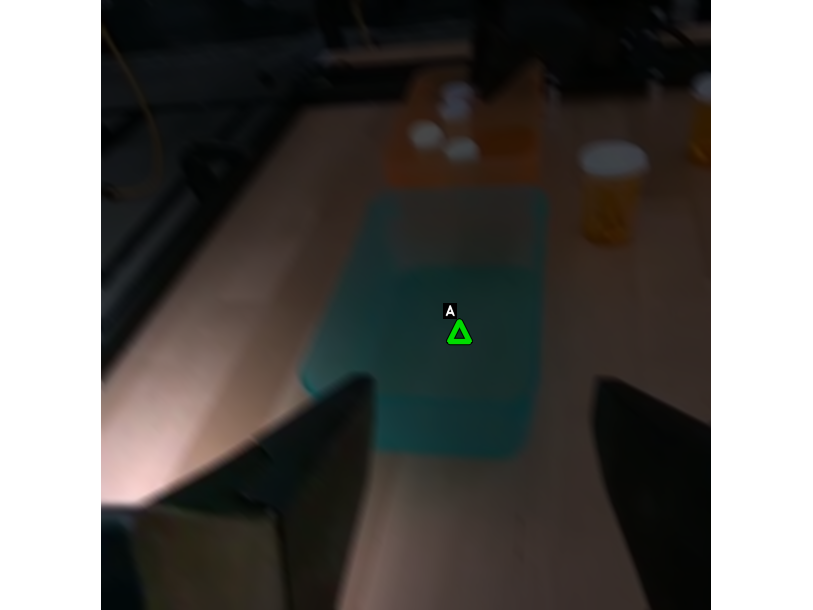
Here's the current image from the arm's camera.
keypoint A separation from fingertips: 11.0 inches
